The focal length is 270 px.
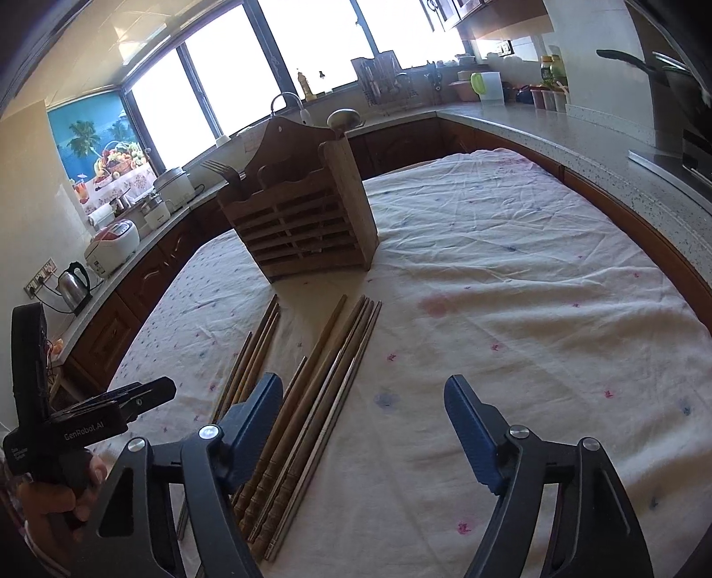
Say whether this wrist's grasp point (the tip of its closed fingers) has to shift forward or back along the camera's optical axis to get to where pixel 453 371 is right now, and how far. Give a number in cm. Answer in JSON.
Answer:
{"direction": "forward", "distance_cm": 4.2}

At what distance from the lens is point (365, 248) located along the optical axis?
0.935 ft

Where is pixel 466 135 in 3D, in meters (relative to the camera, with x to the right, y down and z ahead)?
(0.347, -0.560, 0.732)

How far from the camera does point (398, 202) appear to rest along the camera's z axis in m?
0.39

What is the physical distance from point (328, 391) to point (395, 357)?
55 mm

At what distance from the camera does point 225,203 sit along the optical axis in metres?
0.27

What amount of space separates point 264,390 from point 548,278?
0.23m

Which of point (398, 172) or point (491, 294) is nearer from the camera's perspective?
point (491, 294)

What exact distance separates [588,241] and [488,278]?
13.3 centimetres

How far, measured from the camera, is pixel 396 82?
1.13m

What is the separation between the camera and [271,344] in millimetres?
251

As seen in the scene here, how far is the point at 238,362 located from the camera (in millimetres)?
245

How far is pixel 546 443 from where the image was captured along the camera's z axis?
0.210 ft

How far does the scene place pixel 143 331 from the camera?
39.3 centimetres

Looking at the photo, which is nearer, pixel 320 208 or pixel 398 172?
pixel 320 208

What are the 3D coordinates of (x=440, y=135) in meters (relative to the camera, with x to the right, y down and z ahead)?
(0.364, -0.779, 1.050)

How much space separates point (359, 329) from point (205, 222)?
5.105 feet

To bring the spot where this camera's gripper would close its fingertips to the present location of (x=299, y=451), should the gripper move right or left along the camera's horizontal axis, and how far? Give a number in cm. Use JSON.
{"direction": "left", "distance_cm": 4.2}

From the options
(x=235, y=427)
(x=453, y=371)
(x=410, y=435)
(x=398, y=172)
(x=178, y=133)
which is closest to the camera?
(x=235, y=427)

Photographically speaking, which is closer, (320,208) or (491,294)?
(491,294)

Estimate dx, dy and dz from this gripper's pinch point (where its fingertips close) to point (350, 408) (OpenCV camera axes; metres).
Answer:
(-0.009, 0.033, 0.048)

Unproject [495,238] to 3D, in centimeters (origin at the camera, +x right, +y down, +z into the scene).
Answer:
(14.0, -6.9, 25.7)

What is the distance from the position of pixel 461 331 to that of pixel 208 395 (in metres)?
0.23

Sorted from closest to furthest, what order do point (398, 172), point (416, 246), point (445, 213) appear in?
point (416, 246) → point (445, 213) → point (398, 172)

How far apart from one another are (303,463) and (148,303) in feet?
4.12

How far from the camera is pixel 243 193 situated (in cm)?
28.3

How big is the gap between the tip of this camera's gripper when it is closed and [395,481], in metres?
0.07
